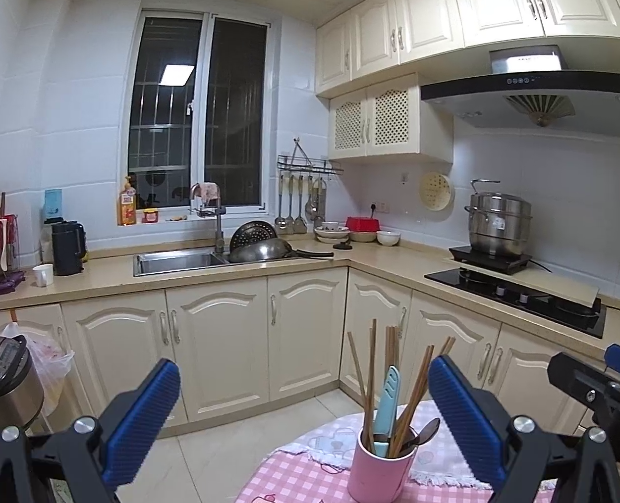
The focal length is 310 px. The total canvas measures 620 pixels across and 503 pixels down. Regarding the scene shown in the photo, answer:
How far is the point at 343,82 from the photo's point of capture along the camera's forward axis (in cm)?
159.2

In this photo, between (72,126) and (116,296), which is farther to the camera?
(72,126)

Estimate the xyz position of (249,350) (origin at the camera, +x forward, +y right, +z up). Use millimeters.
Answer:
(1275, -266, -432)

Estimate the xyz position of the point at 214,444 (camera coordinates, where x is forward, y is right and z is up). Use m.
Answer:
(1.141, -0.434, -0.874)

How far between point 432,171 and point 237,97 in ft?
4.065

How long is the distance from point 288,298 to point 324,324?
0.874 ft

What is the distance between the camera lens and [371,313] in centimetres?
136.1

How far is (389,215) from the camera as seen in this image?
1970mm

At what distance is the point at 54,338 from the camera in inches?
31.32

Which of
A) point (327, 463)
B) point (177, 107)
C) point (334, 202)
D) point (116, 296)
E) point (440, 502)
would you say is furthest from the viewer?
point (334, 202)

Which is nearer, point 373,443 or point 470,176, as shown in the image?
point 373,443

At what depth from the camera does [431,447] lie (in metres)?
0.406

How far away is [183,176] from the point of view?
1.607 meters

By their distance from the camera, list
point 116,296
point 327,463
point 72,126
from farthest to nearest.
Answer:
point 72,126
point 116,296
point 327,463

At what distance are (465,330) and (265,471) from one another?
848 millimetres

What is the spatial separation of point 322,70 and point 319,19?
1.406 ft

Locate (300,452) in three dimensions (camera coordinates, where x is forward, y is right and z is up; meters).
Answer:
(0.410, -0.014, -0.319)

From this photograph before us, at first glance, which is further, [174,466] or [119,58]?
[119,58]

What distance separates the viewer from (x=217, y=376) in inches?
47.67

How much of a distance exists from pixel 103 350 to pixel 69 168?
932 millimetres

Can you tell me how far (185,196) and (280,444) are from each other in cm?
141.0

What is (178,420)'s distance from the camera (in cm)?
113.6

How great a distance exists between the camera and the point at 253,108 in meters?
1.746
